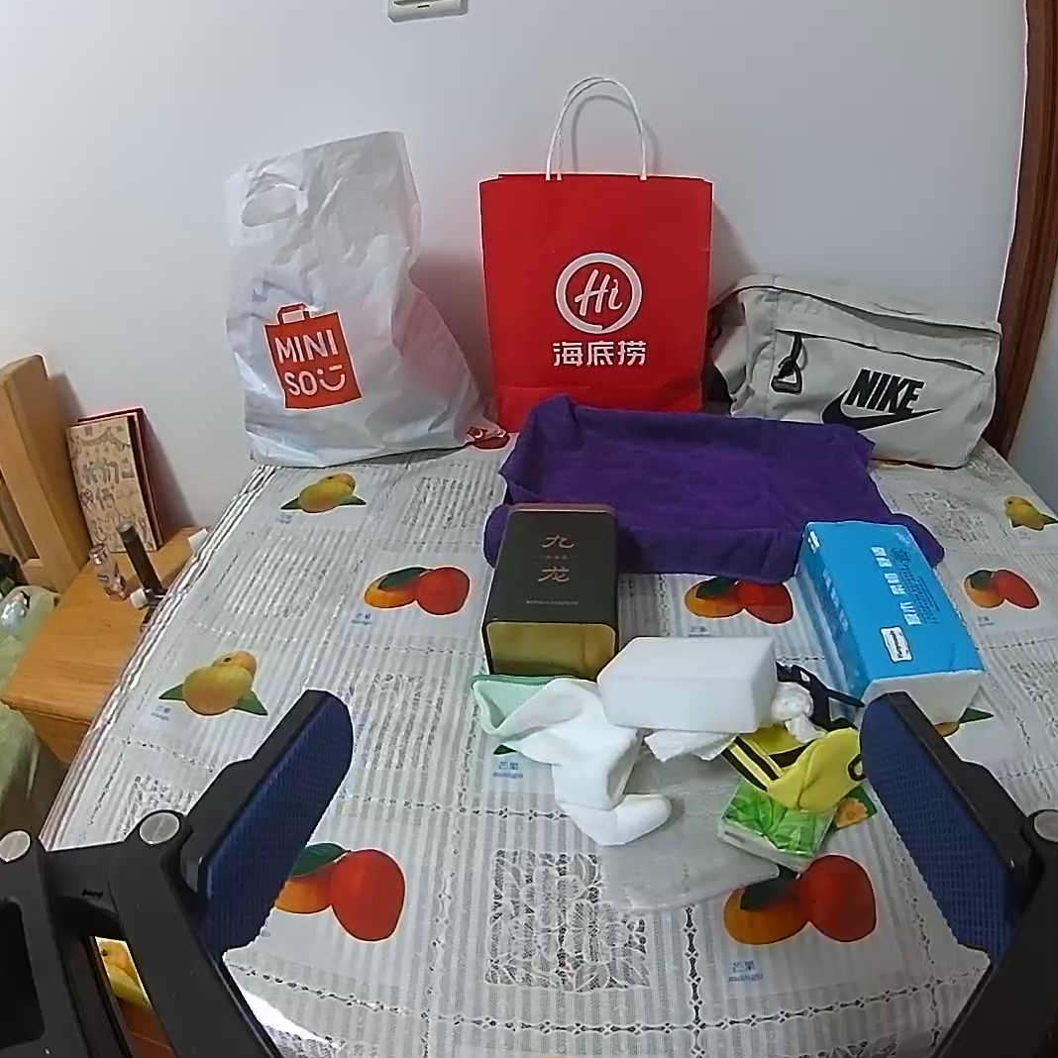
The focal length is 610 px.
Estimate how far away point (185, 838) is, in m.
0.060
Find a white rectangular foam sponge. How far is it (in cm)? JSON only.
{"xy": [686, 680], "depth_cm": 28.2}
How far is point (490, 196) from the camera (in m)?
0.517
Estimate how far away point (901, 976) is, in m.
0.217
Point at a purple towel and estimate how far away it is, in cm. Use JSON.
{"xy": [679, 484], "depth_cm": 57.7}
